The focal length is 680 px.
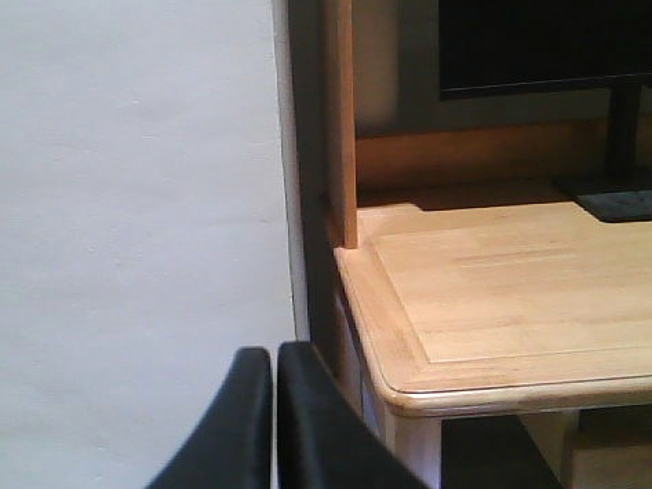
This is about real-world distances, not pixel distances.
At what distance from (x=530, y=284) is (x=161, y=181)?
40.4cm

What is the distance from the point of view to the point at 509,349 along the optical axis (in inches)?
22.93

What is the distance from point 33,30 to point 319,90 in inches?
15.33

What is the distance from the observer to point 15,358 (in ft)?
2.693

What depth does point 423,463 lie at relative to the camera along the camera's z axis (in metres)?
0.571

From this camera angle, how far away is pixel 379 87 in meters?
1.004

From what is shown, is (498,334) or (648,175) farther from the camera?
(648,175)

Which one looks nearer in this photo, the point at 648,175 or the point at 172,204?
the point at 172,204

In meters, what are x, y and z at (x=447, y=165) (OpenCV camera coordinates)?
(0.177, -0.115, 1.016)

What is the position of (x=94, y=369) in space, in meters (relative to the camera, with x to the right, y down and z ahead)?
(-0.287, 0.156, 0.836)

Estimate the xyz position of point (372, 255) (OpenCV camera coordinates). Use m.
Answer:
(0.054, 0.012, 0.789)

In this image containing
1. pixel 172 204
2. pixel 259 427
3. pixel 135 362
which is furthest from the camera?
pixel 135 362

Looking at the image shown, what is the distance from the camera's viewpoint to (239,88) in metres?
0.729

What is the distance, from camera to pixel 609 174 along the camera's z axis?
981 millimetres

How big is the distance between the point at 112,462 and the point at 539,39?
0.746m

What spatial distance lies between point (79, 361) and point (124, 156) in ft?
0.885

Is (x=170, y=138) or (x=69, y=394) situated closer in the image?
(x=170, y=138)

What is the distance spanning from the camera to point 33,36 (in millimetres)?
689

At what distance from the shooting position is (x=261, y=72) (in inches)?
28.51

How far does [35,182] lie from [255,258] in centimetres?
26.4

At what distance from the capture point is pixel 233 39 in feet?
2.328

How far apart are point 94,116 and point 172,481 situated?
2.327 feet

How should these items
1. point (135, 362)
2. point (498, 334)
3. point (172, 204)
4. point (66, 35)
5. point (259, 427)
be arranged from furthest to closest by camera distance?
point (135, 362)
point (172, 204)
point (66, 35)
point (498, 334)
point (259, 427)
